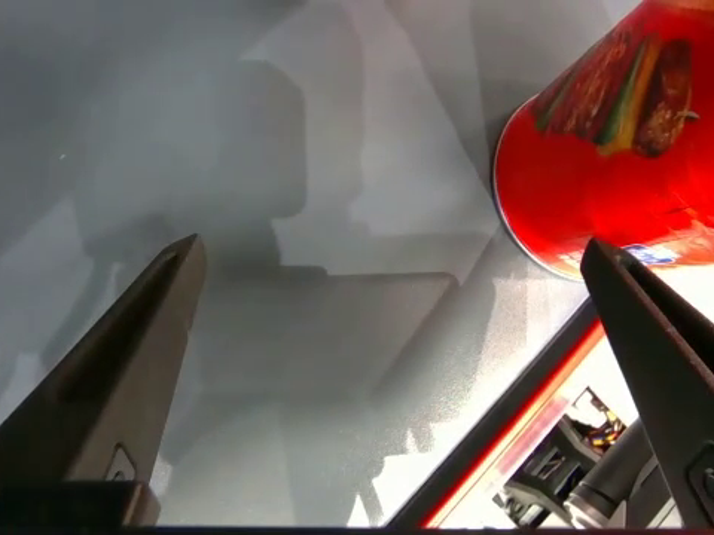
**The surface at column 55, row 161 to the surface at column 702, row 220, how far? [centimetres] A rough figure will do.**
18 centimeters.

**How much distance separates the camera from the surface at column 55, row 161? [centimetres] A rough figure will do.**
15 centimeters.

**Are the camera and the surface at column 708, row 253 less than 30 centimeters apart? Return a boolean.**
True

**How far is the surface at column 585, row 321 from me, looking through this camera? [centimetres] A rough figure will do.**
16 centimeters.

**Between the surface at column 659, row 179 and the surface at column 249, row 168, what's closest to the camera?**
The surface at column 659, row 179.

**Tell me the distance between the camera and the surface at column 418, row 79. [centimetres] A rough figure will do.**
17 centimeters.

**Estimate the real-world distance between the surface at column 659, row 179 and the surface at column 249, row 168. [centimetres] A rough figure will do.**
11 centimeters.

